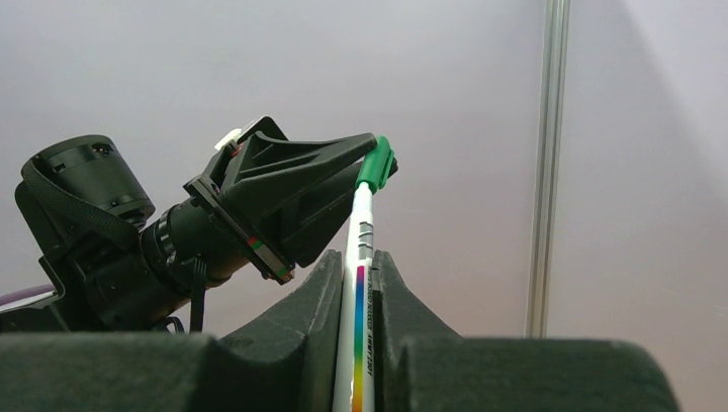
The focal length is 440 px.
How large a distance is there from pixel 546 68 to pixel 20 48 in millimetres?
871

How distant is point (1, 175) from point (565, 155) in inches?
37.69

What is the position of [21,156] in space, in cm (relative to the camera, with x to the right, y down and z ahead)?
(-52.1, -7.6, 67.4)

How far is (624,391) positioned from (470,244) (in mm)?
824

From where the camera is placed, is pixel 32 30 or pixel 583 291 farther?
pixel 583 291

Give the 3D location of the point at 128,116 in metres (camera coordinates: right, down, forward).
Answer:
(-0.363, -0.138, 0.680)

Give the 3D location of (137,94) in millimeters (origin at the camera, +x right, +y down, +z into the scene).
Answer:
(-348, -172, 675)

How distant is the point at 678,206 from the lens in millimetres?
653

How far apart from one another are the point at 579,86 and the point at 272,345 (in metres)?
0.863

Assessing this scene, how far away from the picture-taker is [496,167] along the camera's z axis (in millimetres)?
826

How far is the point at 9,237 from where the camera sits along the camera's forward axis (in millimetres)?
686

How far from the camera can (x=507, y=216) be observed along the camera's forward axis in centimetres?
85.6

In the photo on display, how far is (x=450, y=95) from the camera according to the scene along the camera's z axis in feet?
2.502

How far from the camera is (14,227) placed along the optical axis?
698 millimetres

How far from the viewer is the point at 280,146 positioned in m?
0.269

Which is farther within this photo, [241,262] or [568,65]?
[568,65]

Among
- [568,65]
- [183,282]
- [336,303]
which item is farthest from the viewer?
[568,65]

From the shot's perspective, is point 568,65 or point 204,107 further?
point 568,65

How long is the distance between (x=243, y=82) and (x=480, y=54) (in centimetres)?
41.5

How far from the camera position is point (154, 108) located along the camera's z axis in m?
0.676

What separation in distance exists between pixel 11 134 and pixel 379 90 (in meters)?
0.561

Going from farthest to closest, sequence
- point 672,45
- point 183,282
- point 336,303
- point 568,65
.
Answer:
point 568,65, point 672,45, point 183,282, point 336,303

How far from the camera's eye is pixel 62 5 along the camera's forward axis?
2.139ft
